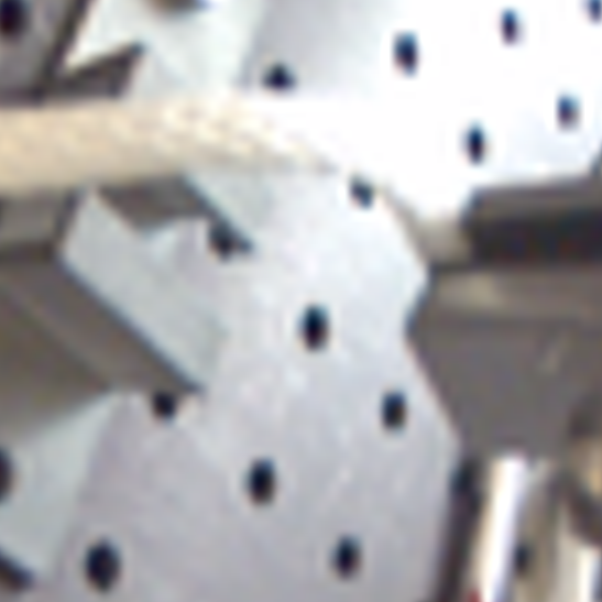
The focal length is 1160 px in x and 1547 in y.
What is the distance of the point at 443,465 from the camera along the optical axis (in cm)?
24.2

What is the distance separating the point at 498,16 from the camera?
0.26m

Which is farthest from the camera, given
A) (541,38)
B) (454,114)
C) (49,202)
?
(541,38)

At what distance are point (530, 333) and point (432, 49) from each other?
0.13 m

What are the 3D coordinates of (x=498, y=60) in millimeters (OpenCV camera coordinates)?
(44, -41, 255)

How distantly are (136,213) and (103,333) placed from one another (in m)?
0.02

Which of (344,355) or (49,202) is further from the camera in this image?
(344,355)

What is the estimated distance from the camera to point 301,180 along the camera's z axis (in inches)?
8.52

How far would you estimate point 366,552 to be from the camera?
227 mm

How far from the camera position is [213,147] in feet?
0.41

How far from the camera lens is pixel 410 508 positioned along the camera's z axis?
0.771 feet

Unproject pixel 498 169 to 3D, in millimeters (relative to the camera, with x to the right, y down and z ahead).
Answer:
(44, -22, 255)

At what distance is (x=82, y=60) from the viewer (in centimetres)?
18.2

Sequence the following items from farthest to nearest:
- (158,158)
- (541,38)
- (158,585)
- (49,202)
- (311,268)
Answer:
1. (541,38)
2. (311,268)
3. (158,585)
4. (49,202)
5. (158,158)

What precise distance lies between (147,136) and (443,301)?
37mm

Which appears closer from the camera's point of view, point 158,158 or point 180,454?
point 158,158

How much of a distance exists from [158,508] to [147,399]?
14 millimetres

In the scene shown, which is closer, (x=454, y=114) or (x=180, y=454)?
(x=180, y=454)

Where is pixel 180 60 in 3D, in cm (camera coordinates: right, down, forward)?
(-2.0, -3.1, 19.5)

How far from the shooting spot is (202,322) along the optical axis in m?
0.17

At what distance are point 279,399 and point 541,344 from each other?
9.7cm

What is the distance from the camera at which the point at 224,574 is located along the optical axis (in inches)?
8.03

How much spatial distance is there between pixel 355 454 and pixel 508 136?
70 mm
